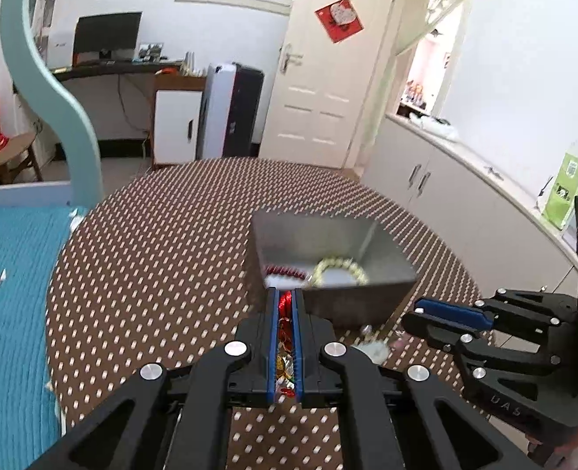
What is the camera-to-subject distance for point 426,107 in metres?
4.185

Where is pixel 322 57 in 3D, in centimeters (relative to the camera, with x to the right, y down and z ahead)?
(27.4, -142.3, 182.4)

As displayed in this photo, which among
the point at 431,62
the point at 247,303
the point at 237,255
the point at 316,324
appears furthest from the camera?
the point at 431,62

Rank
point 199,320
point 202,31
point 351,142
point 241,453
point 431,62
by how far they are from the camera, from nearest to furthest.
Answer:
point 241,453, point 199,320, point 202,31, point 351,142, point 431,62

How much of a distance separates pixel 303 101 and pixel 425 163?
134.5 centimetres

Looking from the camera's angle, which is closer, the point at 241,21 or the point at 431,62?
the point at 241,21

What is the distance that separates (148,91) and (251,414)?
2205mm

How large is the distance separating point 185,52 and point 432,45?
4209 millimetres

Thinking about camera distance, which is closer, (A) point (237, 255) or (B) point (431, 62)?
(A) point (237, 255)

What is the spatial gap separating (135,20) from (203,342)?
212.5 cm

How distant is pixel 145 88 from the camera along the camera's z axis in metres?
1.640

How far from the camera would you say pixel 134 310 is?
208 mm

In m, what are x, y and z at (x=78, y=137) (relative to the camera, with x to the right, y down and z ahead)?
(-0.564, -0.259, 0.525)

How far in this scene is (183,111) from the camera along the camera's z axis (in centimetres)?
135.5

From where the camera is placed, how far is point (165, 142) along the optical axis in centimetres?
143.4

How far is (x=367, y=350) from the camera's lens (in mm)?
226

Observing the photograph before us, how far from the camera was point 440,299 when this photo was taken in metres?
0.315

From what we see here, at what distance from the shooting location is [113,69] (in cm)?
114.2

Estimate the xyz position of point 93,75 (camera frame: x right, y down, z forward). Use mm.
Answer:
(-1198, -975, 1109)

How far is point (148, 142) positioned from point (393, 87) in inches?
90.01

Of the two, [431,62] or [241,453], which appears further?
[431,62]

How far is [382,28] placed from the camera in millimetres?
1735

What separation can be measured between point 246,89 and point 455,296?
1.641 m
